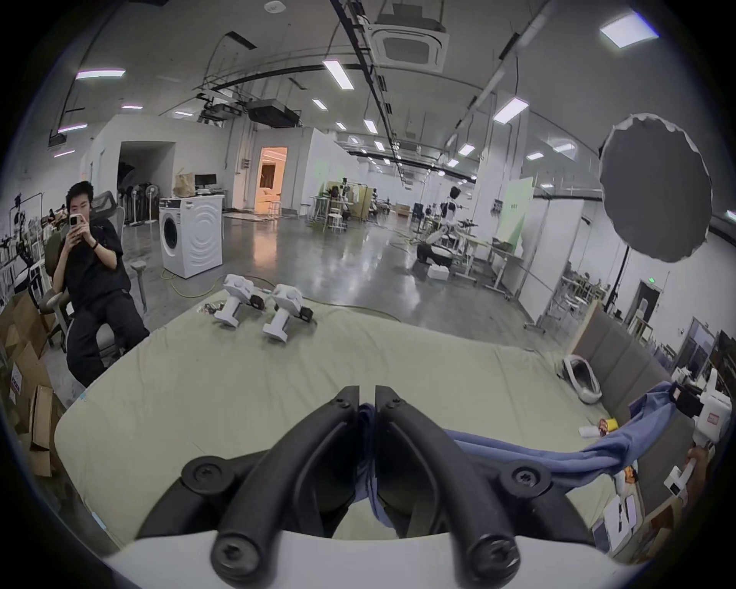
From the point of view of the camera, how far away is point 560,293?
3076 millimetres

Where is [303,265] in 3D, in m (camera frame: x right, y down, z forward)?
(-0.860, -0.406, 2.806)

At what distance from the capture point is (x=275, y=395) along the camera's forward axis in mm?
516

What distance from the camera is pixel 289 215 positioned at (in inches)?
252.60

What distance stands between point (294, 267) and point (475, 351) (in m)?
2.42

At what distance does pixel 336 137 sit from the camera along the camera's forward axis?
6.22m

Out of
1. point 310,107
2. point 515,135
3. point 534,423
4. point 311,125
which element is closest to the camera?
point 534,423

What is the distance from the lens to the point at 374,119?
568.9 cm

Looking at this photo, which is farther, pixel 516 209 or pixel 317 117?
pixel 317 117

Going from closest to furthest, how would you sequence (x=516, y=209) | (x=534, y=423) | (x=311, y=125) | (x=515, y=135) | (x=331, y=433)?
(x=331, y=433) → (x=534, y=423) → (x=516, y=209) → (x=515, y=135) → (x=311, y=125)

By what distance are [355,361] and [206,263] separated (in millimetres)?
2247

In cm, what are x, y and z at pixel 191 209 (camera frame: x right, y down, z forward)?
(-173.2, -84.7, 157.4)

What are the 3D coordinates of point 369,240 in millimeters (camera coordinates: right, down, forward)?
(33, -1277, 4953)

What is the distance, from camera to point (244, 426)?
403mm

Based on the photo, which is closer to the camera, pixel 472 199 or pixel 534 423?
pixel 534 423

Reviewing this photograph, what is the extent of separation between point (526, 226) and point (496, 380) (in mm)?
3765

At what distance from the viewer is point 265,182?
6.18 meters

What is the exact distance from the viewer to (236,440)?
0.36m

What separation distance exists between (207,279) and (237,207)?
18.346 feet

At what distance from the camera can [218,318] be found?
682 millimetres

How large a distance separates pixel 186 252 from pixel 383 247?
12.230 ft

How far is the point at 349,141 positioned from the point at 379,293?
656.7 cm

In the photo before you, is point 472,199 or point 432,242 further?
point 472,199
